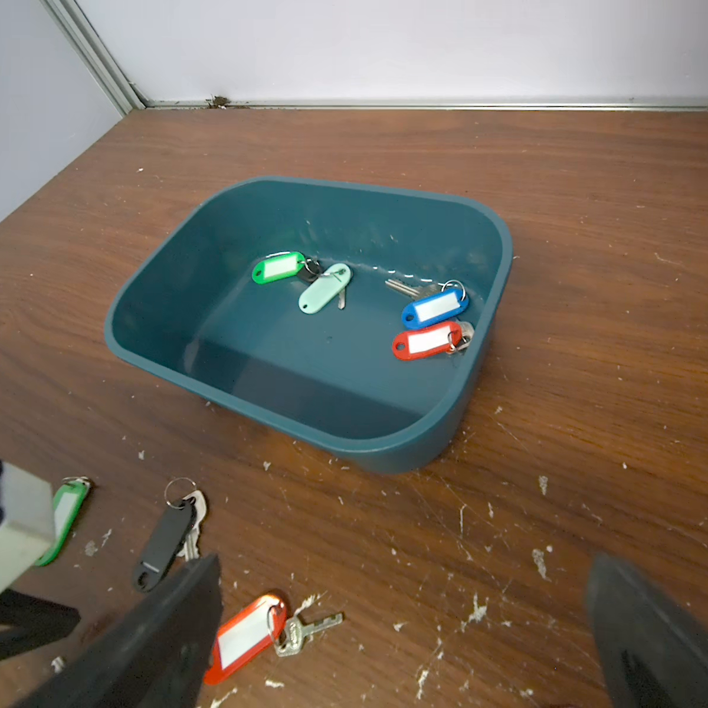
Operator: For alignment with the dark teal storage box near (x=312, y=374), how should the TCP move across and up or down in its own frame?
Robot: Left 5.5 centimeters and down 5.4 centimeters
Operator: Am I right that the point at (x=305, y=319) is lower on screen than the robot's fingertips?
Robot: No
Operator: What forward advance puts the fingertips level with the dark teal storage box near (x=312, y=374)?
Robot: About 19.2 centimeters
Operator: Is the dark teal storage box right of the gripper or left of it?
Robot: Left
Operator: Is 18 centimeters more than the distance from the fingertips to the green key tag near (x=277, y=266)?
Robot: No
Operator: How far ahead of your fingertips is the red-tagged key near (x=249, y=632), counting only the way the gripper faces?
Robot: About 5.9 centimeters
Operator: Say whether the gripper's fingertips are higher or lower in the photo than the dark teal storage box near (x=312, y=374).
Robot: Lower
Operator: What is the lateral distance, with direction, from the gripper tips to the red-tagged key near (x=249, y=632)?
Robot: Left 7.1 centimeters
